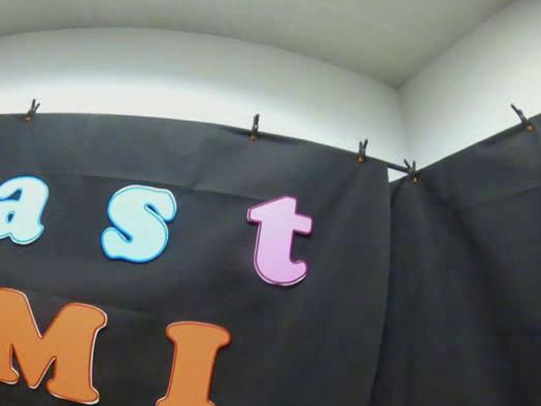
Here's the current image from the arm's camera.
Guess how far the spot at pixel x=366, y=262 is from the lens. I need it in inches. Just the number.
33.6
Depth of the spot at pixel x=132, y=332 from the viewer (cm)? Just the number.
63.7
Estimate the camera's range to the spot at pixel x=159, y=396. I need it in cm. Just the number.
60.1
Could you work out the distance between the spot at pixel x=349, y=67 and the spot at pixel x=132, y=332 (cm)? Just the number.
201.6
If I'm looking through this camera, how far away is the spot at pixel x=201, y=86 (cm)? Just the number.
154.9
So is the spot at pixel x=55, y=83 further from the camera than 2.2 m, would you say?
no
